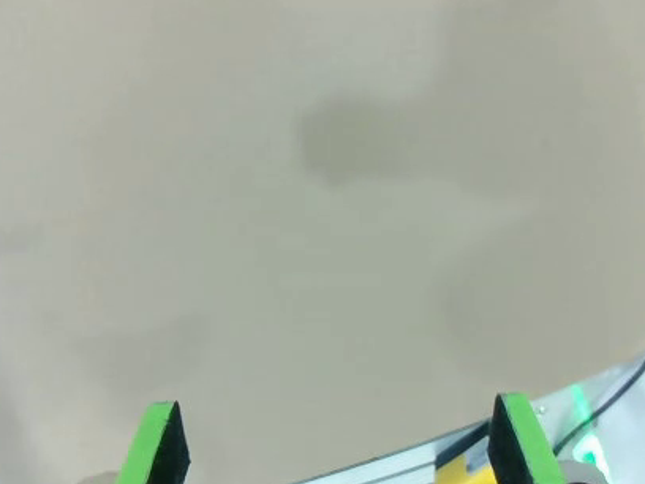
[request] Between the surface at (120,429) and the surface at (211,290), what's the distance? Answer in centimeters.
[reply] about 15.2 cm
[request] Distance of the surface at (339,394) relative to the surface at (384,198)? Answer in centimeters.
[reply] about 13.3 cm
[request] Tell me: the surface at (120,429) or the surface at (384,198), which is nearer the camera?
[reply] the surface at (384,198)
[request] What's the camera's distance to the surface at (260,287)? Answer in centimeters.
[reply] about 32.4 cm
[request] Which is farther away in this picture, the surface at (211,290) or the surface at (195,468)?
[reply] the surface at (195,468)
